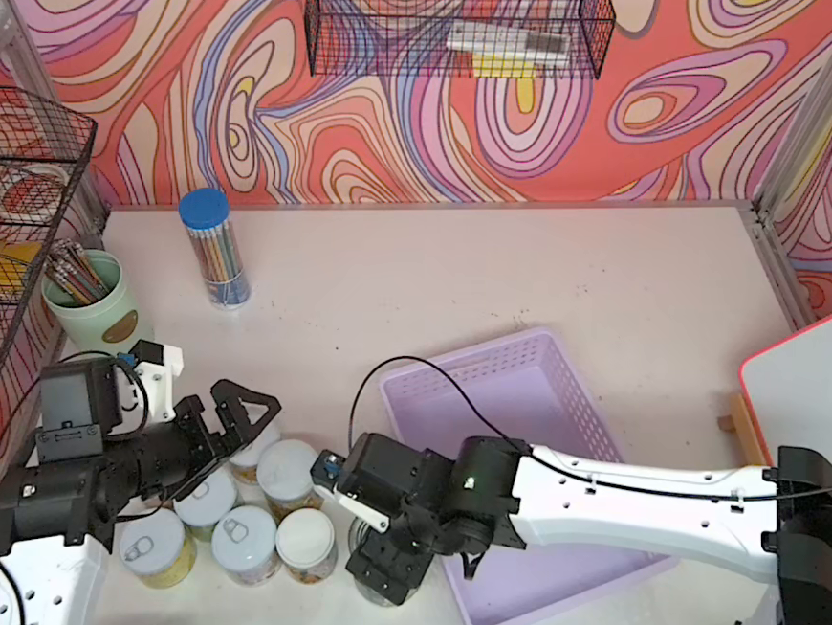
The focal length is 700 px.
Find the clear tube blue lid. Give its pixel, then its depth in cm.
(206, 212), 95.0 cm
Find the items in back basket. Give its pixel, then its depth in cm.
(498, 50), 92.2 cm
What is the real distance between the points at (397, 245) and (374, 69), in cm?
31.0
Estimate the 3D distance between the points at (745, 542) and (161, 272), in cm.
98.3
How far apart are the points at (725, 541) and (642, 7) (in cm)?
77.7
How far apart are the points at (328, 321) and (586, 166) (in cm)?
52.1
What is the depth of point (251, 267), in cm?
115.6
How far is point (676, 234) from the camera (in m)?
1.266
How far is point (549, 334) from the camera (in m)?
0.969
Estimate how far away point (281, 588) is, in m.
0.838
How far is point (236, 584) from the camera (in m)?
0.828
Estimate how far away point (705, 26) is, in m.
1.025
